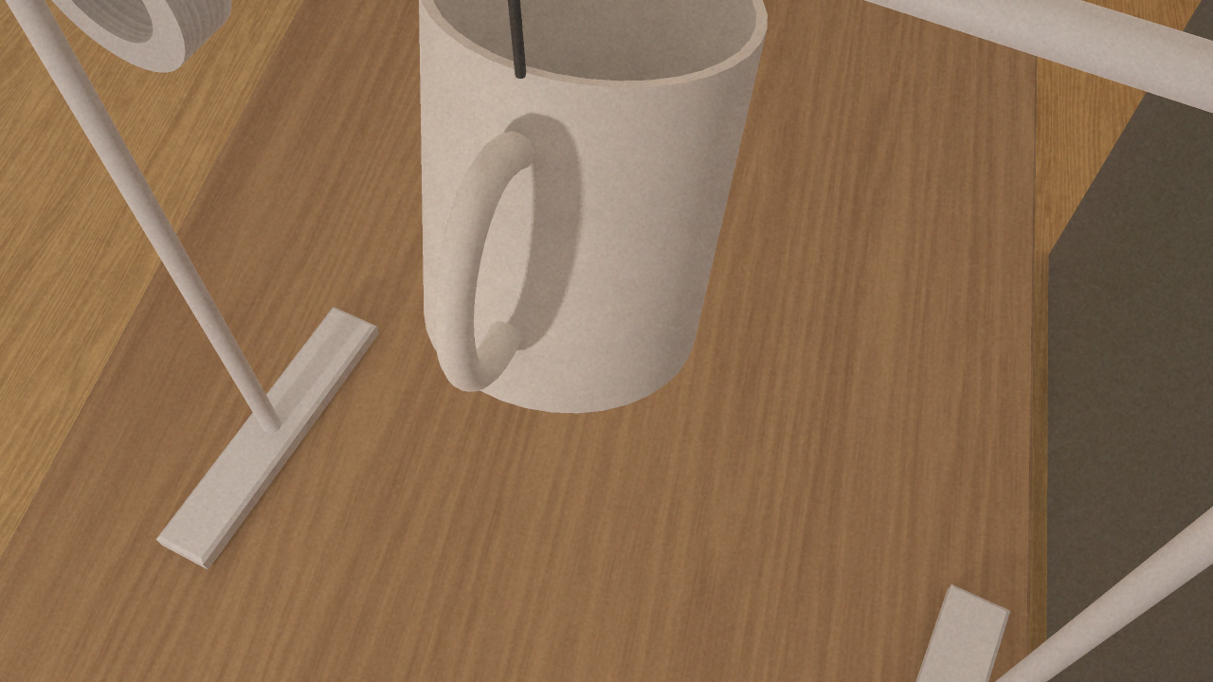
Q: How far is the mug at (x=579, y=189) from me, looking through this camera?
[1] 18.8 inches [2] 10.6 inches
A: 2
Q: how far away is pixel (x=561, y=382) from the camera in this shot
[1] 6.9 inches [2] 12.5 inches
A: 2
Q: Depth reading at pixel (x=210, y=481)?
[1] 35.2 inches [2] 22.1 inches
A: 2
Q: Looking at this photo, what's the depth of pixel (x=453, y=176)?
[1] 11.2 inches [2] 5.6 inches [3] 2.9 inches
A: 1
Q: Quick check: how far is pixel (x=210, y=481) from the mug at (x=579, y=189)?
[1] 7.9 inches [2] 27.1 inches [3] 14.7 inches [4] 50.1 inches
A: 3
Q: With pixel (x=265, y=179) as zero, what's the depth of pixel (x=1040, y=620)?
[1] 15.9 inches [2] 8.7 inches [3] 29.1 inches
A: 3
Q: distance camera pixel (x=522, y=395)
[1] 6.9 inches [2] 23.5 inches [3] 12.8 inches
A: 3
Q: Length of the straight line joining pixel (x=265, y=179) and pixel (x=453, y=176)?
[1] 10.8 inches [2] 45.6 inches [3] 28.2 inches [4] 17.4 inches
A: 4
